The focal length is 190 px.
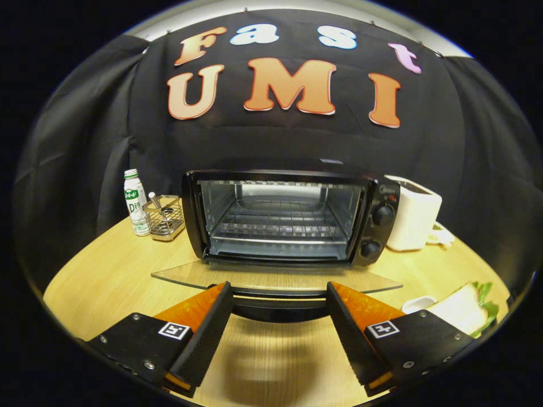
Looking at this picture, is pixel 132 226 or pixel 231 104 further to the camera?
pixel 231 104

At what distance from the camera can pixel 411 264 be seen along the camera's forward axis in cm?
29.2

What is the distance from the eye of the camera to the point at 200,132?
68.0 centimetres

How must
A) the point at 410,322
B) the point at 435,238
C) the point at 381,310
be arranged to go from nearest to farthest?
the point at 410,322, the point at 381,310, the point at 435,238

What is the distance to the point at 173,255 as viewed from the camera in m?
0.331

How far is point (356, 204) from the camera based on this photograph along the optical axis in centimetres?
26.0

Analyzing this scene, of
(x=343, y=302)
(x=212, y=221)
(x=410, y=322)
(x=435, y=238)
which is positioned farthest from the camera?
(x=435, y=238)

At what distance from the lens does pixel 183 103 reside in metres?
0.629

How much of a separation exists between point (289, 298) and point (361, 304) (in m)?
0.069

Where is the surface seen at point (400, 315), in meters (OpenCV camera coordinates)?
(0.073, 0.073, 0.066)

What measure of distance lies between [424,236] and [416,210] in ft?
0.323

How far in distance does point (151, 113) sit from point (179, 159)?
343 millimetres

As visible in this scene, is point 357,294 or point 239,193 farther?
point 239,193

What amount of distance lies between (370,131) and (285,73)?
420 mm

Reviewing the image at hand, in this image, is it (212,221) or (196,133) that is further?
(196,133)

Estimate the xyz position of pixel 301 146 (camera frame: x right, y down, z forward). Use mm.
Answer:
(112, -249, 661)

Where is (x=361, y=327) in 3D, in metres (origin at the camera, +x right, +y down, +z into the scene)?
(0.045, 0.072, 0.065)

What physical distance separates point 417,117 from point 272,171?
2.627 feet

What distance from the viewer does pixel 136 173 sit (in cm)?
36.0

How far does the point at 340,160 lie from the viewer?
0.665 metres

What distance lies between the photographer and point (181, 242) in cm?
37.8

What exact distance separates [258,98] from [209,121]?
0.725 ft

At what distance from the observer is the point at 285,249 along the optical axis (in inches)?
12.16
